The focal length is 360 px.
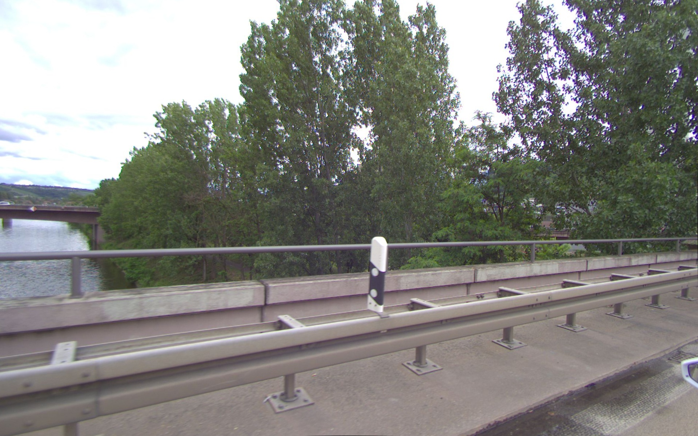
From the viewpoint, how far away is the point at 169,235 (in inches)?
1751

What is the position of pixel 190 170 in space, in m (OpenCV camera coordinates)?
(-21.54, -6.40, 47.80)

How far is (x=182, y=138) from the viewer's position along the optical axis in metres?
42.2

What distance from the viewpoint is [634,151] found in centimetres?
1006

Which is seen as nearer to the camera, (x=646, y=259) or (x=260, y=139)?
(x=646, y=259)

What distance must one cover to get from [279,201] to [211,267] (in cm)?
3262

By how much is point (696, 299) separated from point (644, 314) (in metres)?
2.12

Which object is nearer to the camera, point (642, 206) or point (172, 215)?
point (642, 206)

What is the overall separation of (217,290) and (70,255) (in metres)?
45.3

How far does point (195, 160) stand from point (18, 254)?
4579 cm

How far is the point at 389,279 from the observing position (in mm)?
17820

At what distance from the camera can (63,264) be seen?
2.73 meters

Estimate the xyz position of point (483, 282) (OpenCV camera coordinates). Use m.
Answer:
(1.96, 0.88, 5.32)

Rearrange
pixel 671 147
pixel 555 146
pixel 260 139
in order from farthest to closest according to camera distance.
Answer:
pixel 260 139 > pixel 555 146 > pixel 671 147

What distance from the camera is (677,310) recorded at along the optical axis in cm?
580

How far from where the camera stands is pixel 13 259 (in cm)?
261

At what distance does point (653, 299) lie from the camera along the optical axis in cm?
617

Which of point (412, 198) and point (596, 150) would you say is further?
point (412, 198)

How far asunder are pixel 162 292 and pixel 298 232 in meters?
29.9

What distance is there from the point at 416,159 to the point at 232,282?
119 feet

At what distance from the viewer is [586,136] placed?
38.0ft

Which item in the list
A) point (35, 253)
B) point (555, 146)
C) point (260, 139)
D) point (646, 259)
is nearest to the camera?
point (35, 253)

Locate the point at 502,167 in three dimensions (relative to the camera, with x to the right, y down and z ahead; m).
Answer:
(5.45, -1.86, 12.91)
